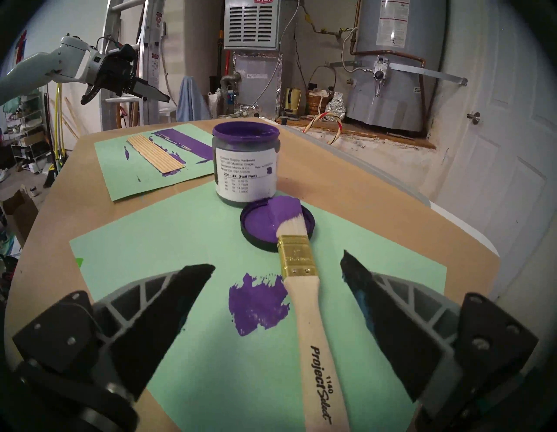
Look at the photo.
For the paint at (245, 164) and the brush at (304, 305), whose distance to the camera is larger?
the paint
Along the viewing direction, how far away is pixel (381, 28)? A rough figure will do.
~1140 mm
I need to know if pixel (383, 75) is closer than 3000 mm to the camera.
yep
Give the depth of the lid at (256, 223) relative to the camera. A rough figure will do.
~206 mm
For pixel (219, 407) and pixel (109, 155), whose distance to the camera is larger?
pixel (109, 155)
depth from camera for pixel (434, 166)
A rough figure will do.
~1334 mm
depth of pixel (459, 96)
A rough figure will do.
~1069 mm
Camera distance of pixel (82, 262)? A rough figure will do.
~148 mm
